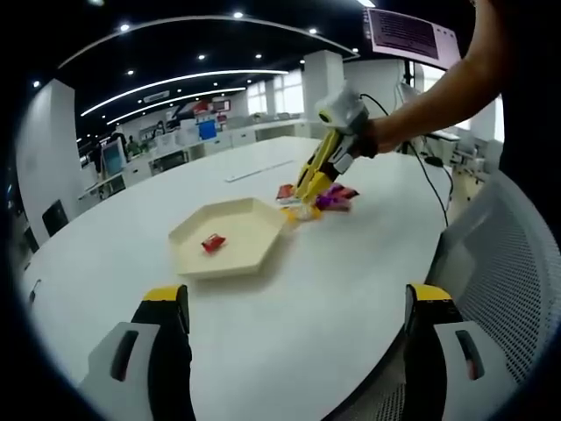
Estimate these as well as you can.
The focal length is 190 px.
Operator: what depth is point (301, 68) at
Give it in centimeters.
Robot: 455.6 cm
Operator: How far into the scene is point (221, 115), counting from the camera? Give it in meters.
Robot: 4.788 m
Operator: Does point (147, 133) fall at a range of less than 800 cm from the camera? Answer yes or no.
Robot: Yes
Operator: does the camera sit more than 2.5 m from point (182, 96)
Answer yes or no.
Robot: Yes
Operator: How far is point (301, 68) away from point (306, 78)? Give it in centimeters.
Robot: 111.9 cm
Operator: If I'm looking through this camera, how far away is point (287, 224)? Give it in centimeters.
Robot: 34.8 cm
